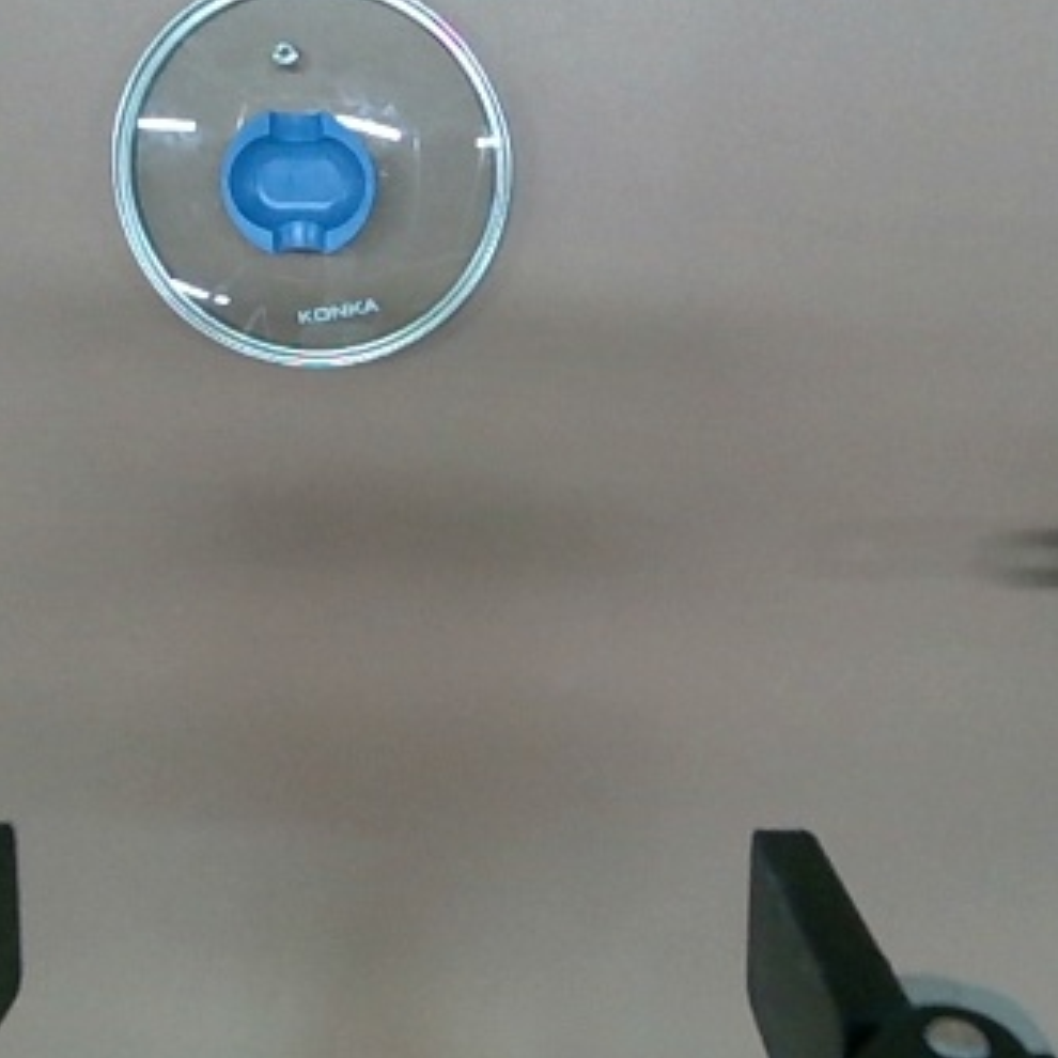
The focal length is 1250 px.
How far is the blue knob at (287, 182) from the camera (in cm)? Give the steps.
Physical size ≈ 6.0 cm
Edge pixels: (222, 182), (376, 182)
Size in pixels = 376 − 222 = 154 px
Depth = focal length × physical size / size in pixels = 1250 × 6.0 / 154 = 48.7 cm
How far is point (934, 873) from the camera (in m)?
0.631
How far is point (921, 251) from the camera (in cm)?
55.5
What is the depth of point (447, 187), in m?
0.542
